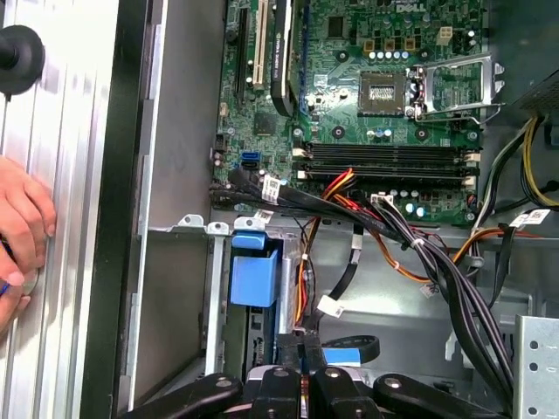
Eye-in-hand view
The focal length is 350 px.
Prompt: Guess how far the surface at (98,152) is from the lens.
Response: Roughly 388 mm from the viewpoint.

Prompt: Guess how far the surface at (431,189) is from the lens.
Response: Roughly 308 mm from the viewpoint.

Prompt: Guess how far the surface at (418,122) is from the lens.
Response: Roughly 313 mm from the viewpoint.

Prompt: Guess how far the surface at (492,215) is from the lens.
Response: Roughly 305 mm from the viewpoint.

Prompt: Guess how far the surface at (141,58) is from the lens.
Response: Roughly 189 mm from the viewpoint.

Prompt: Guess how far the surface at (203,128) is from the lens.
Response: Roughly 314 mm from the viewpoint.

